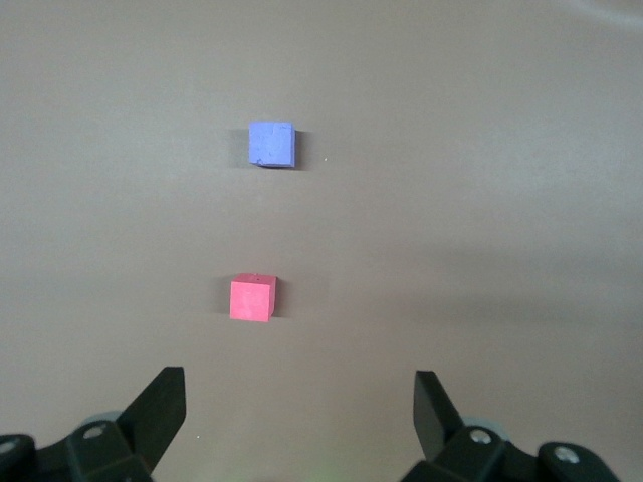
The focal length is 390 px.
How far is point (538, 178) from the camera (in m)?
0.612
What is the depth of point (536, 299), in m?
0.638
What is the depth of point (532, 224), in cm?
62.2
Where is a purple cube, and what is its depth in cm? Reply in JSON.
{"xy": [272, 146], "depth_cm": 56.0}
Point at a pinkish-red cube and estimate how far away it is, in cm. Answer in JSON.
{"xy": [252, 297], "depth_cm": 58.8}
